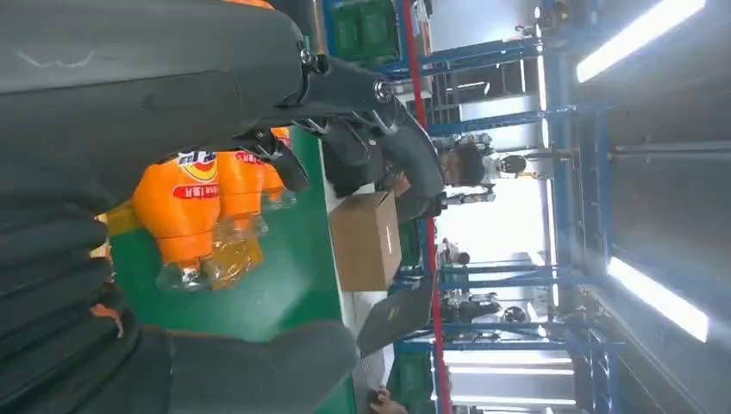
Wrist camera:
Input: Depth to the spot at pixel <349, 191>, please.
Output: 100.5 centimeters
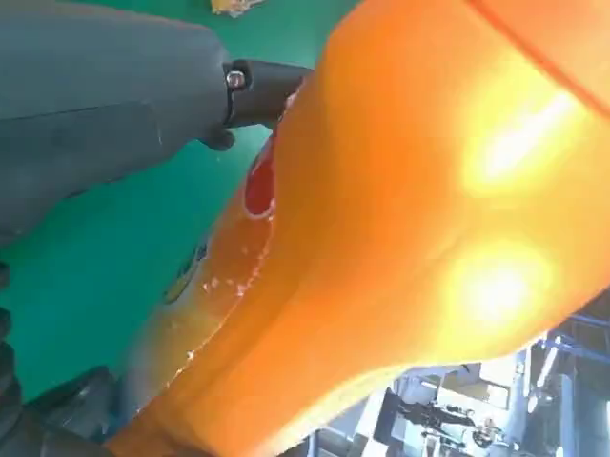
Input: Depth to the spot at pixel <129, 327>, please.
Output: 34.6 centimeters
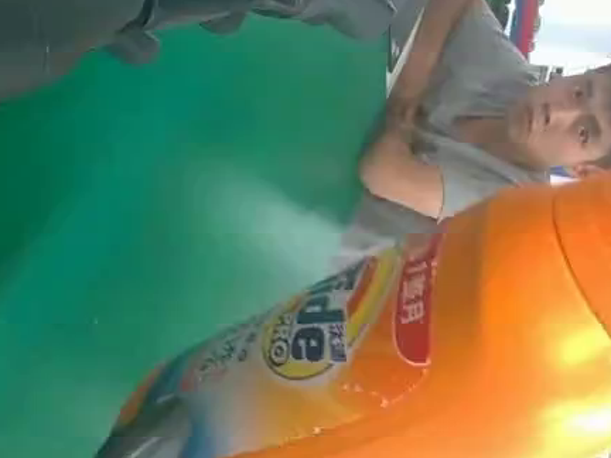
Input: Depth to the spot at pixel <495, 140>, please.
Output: 95.4 centimeters
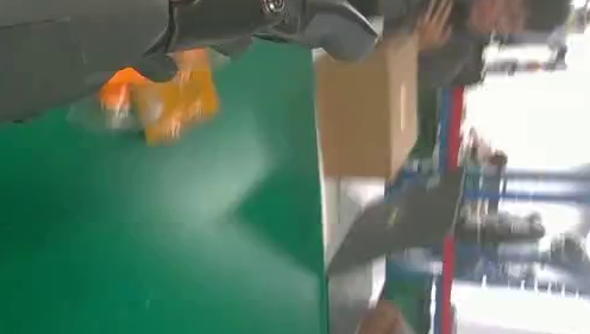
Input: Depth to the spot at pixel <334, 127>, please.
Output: 85.2 centimeters
